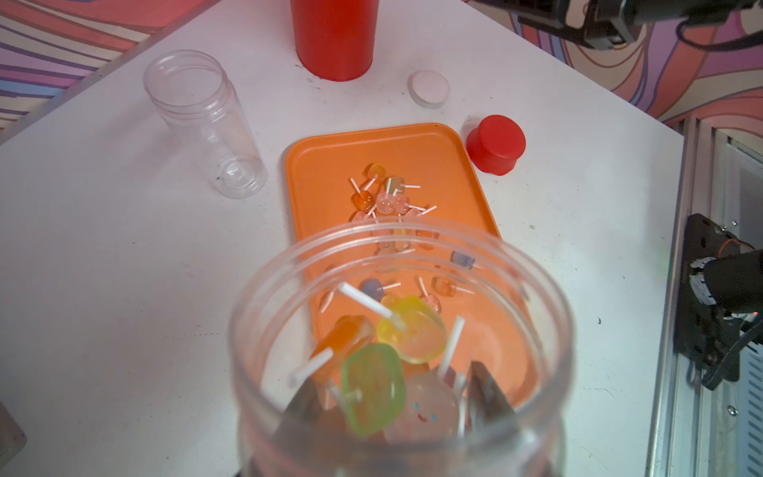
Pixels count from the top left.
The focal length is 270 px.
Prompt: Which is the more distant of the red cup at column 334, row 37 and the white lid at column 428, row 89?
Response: the white lid

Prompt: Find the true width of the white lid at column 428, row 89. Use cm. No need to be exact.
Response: Around 6cm across.

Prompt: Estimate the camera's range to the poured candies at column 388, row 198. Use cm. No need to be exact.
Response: 30cm, roughly.

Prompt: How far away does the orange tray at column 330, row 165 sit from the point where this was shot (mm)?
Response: That's 313mm.

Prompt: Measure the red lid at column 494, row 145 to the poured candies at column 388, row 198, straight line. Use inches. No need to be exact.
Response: That's roughly 6in.

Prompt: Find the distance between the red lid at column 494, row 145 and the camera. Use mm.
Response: Looks like 331mm.

